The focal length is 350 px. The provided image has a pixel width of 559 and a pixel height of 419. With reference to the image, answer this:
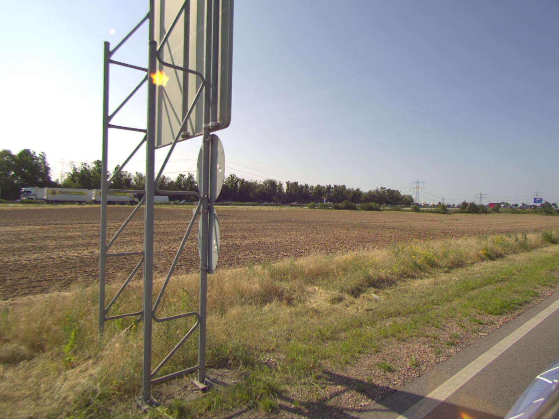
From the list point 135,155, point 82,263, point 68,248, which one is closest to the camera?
point 135,155

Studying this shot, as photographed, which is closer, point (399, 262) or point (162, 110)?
point (162, 110)

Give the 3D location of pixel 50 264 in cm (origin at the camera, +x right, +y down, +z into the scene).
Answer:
(-598, 139, 887)

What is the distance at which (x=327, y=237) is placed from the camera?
17.5 m

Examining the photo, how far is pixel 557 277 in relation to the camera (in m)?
7.83

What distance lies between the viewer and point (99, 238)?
45.3 feet

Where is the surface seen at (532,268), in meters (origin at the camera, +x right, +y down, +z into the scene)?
(6.61, 1.48, 9.29)

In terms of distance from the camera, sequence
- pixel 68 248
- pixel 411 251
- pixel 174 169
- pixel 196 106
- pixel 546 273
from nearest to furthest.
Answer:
pixel 174 169 < pixel 196 106 < pixel 546 273 < pixel 411 251 < pixel 68 248

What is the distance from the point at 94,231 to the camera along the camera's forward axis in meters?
16.4

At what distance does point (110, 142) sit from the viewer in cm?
396

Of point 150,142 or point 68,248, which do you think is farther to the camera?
point 68,248

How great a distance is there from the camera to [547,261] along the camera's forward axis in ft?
35.1

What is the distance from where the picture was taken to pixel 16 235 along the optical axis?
47.8 ft

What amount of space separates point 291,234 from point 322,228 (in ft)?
18.6

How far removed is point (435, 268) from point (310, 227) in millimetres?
15439

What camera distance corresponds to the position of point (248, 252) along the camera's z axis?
1169 cm

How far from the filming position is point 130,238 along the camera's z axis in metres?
14.0

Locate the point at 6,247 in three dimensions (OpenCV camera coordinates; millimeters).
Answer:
(-8962, 1203, 11142)

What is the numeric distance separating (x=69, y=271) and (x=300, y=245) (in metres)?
8.42

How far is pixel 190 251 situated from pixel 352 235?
1114 centimetres

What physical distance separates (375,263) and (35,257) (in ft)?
30.4

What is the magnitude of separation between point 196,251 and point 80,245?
4188mm

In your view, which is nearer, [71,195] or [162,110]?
[162,110]
